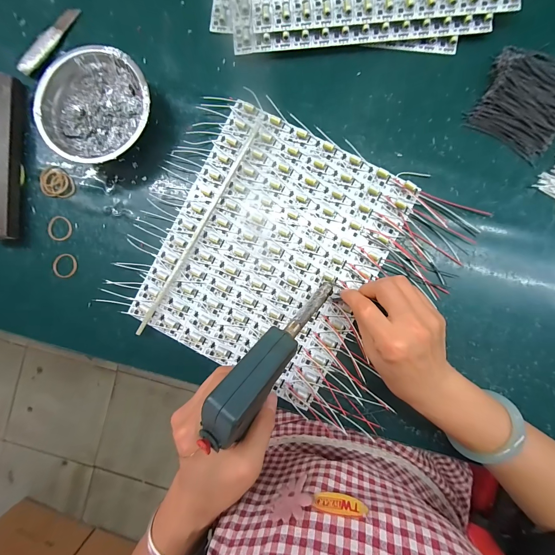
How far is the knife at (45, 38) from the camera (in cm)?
31.9
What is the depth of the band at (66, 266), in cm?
31.8
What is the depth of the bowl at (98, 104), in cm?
30.0
